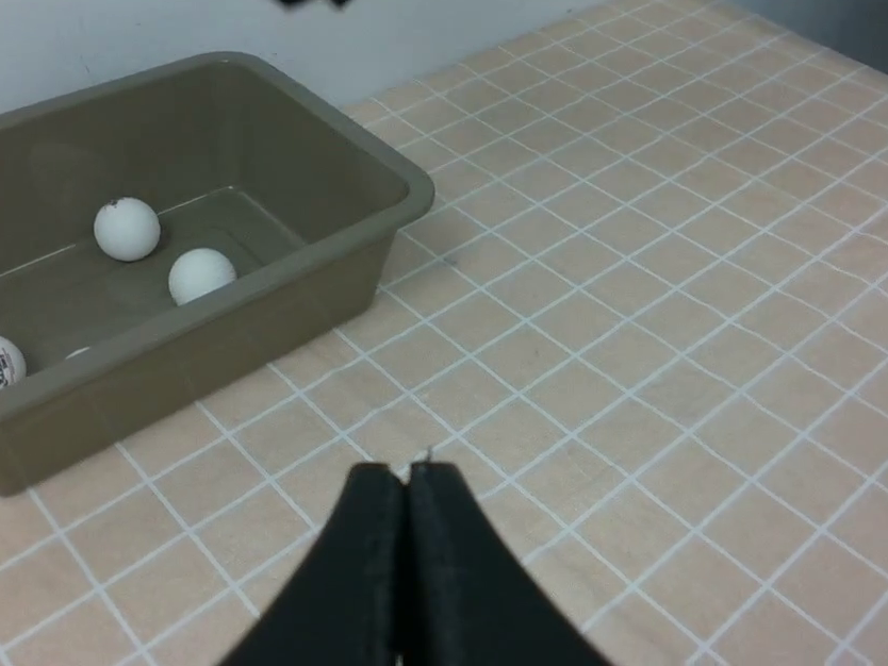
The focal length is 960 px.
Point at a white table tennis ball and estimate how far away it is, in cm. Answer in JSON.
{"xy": [126, 217], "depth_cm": 61.2}
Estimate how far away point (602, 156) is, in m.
0.76
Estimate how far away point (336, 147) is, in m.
0.59
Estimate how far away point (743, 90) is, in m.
0.85
